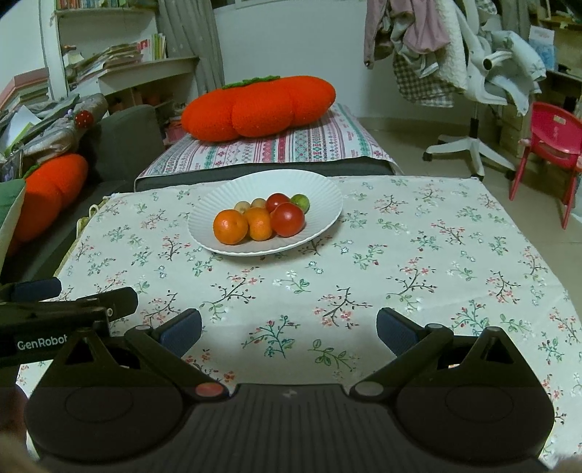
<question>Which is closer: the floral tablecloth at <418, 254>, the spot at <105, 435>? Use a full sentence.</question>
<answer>Of the floral tablecloth at <418, 254> and the spot at <105, 435>, the one in front from the camera's view is the spot at <105, 435>.</answer>
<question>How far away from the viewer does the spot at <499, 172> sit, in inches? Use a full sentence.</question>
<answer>The camera is separated from the spot at <499, 172> by 44.5 in.</answer>
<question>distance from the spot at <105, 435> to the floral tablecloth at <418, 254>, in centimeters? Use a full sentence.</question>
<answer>The actual distance between the spot at <105, 435> and the floral tablecloth at <418, 254> is close to 34.0 cm.</answer>
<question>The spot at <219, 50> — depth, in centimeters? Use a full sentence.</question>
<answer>In this image, the depth of the spot at <219, 50> is roughly 154.9 cm.</answer>
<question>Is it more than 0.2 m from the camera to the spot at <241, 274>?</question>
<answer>yes</answer>
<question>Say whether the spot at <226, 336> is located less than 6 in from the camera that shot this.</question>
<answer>no</answer>
